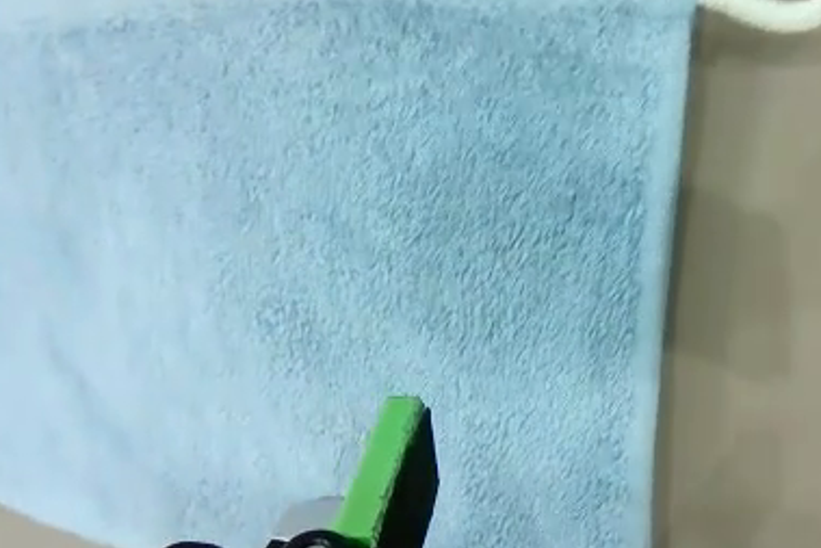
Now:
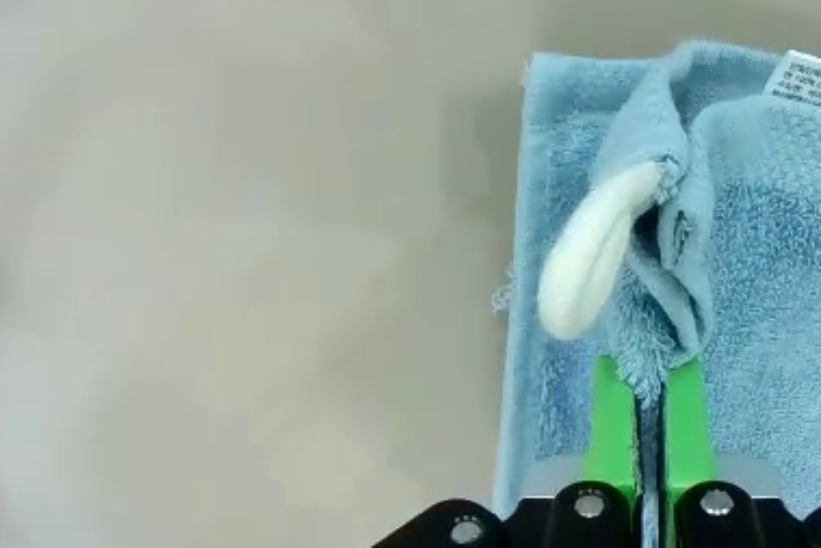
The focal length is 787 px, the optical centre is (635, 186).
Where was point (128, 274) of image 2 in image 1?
out of view
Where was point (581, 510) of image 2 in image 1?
on the gripper
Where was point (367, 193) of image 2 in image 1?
out of view
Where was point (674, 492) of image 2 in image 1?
on the gripper
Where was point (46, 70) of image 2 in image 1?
out of view
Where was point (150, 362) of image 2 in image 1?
out of view
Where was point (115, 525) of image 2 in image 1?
out of view
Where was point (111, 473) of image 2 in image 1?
out of view
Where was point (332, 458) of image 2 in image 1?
out of view
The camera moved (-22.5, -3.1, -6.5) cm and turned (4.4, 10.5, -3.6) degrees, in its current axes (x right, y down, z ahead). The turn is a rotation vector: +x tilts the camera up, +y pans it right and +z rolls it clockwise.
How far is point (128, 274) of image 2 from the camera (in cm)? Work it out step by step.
Match in image 1: out of view, so can't triangulate
Depth ≈ 20.4 cm
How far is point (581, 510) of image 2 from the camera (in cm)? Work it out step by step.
Match in image 1: it moves with the camera, so can't triangulate
Depth ≈ 10.1 cm
